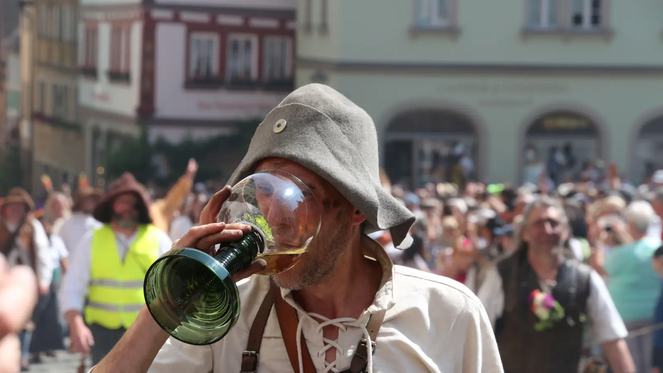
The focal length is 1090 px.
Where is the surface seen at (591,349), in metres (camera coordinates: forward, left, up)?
(6.27, -1.50, -0.94)

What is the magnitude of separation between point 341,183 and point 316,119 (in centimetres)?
17

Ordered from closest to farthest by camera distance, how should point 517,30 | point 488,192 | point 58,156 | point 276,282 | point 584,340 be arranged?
point 276,282, point 584,340, point 488,192, point 517,30, point 58,156

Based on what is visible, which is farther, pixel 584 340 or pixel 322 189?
pixel 584 340

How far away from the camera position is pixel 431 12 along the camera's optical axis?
26891 millimetres

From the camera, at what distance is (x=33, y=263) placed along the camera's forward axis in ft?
31.0

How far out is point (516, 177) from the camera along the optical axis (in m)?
27.0

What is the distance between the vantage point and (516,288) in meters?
5.95

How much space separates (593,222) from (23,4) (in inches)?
1343

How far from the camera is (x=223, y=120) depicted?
99.0ft

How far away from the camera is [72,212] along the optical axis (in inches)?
439

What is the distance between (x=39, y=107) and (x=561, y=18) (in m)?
21.3

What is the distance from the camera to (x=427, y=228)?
1233 cm

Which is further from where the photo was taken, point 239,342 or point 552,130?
point 552,130

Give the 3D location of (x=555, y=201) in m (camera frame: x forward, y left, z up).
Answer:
(6.63, -1.37, -0.09)

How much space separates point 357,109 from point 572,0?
25355 mm

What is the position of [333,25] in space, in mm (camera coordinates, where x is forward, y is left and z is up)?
(26703, -56, 3960)

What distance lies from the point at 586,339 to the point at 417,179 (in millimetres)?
20806

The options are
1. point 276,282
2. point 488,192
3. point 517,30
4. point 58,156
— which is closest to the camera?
point 276,282

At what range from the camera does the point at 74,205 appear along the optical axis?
1093 cm

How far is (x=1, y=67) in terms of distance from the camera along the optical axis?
162 feet

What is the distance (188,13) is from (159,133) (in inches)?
136
